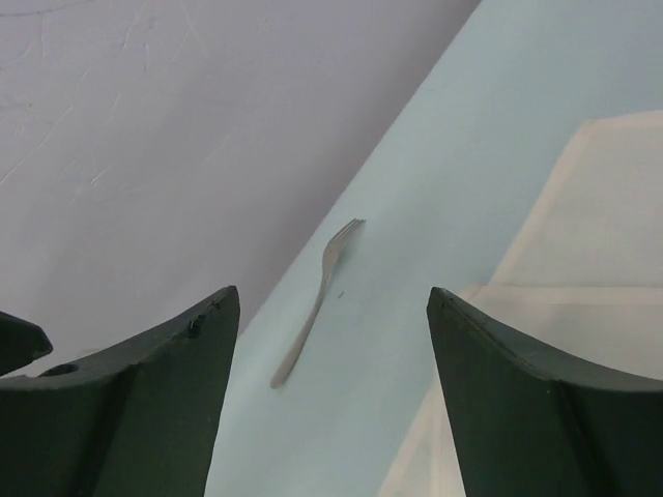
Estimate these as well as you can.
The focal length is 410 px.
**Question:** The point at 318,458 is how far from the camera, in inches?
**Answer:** 10.7

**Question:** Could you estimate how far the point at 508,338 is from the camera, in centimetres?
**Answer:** 9.7

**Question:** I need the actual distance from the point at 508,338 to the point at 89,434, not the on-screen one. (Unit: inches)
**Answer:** 3.4

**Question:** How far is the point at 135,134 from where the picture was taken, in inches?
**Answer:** 14.7

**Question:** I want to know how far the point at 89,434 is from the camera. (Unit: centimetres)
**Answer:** 6.2

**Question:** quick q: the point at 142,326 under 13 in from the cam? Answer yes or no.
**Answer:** No.

